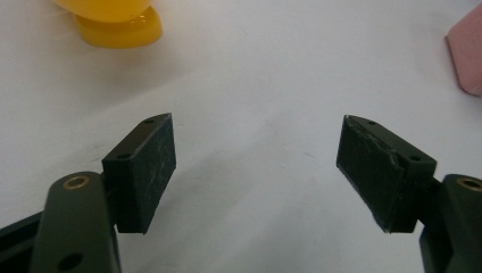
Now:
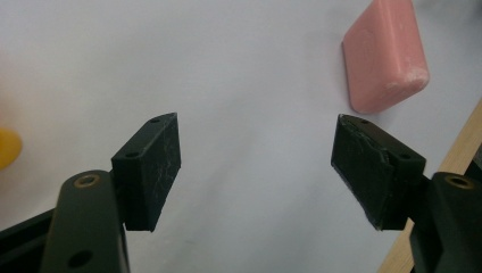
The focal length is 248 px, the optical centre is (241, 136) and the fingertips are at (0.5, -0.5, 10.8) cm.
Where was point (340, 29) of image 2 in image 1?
[442, 26]
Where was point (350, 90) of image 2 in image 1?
[458, 74]
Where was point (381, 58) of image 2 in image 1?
out of view
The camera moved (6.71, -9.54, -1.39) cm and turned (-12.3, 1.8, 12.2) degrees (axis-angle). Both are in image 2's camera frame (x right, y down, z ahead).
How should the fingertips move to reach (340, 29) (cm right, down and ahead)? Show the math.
In image 1: (442, 26)
Lens distortion: small
With the camera's turn undone = (442, 26) rotated by (12.3, -1.8, -12.2) degrees = (422, -89)
Parallax in y = -89 - 29 = -118 px
Pixels from centre = -89 - 136 = -225 px
Depth = (focal length * move down - pixels from centre * move ahead) / parallax = (248 * (-9.54) - (-225) * (-1.39)) / (-118) = (-2365.92 - 312.75) / (-118) = -2678.67 / (-118) = 22.7 cm
Right of the camera ≈ 9.2 cm
Down from the camera ≈ -10.0 cm
From the fingertips = (right, down, depth) - fingertips = (9.2, -10.0, 22.7) - (0.5, -0.5, 10.8) = (8.7, -9.5, 11.9) cm
If I closed now, would that point be between the fingertips? no
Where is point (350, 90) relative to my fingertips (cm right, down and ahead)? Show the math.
In image 1: (458, 74)
Lens distortion: small
With the camera's turn undone = (458, 74) rotated by (12.3, -1.8, -12.2) degrees = (441, -33)
Parallax in y = -33 - 90 = -123 px
Pixels from centre = -33 - 136 = -169 px
Depth = (focal length * move down - pixels from centre * move ahead) / parallax = (248 * (-9.54) - (-169) * (-1.39)) / (-123) = (-2365.92 - 234.91) / (-123) = -2600.83 / (-123) = 21.1 cm
Right of the camera ≈ 9.4 cm
Down from the camera ≈ -4.0 cm
From the fingertips = (right, down, depth) - fingertips = (9.4, -4.0, 21.1) - (0.5, -0.5, 10.8) = (8.9, -3.5, 10.3) cm
If I closed now, would that point be between the fingertips? no
